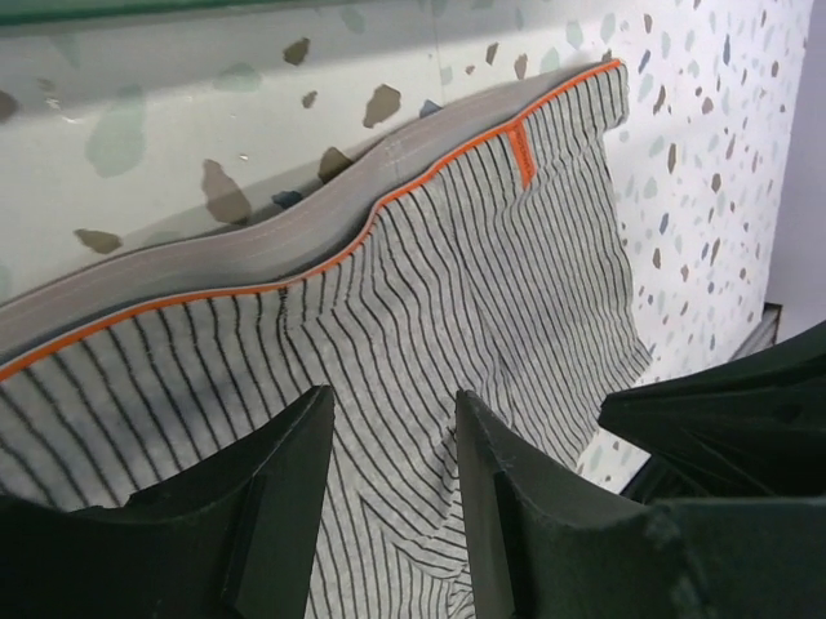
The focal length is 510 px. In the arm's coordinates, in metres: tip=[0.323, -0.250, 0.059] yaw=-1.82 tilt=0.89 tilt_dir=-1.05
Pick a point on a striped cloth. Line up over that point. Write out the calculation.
Striped cloth: pixel (483, 280)
Spot straight below the gripper: (312, 355)
Offset right in the image ≈ 0.093 m
Offset up in the image ≈ 0.015 m
Image right, in the arm's axes = (cos(yaw), sin(yaw)) = (cos(-1.82), sin(-1.82)) = (-0.247, -0.969)
Image up, in the arm's axes = (-sin(yaw), cos(yaw)) = (0.969, -0.247)
Move = offset right × image right + offset up × image up = 0.093 × (-0.247, -0.969) + 0.015 × (0.969, -0.247) = (-0.008, -0.094) m
Goal = tip + move = (0.323, -0.250) + (-0.008, -0.094) = (0.315, -0.344) m
Distance to move = √((-0.008)² + (-0.094)²) = 0.094 m
Lined up before moving (within 0.02 m)? 0.094 ≥ 0.02, so no
